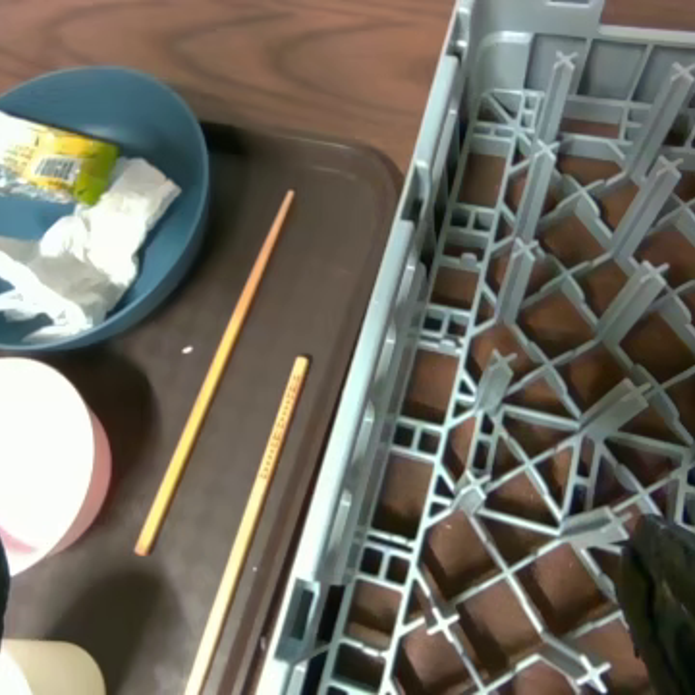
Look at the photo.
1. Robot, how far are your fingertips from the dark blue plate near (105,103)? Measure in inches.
roughly 16.0in
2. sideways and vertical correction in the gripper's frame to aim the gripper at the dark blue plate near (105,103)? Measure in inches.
left: 5.4in, up: 1.7in
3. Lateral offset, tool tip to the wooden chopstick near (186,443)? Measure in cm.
left: 6.9cm
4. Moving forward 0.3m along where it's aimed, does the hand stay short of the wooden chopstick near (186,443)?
no
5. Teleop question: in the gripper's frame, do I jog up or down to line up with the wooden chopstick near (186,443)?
down
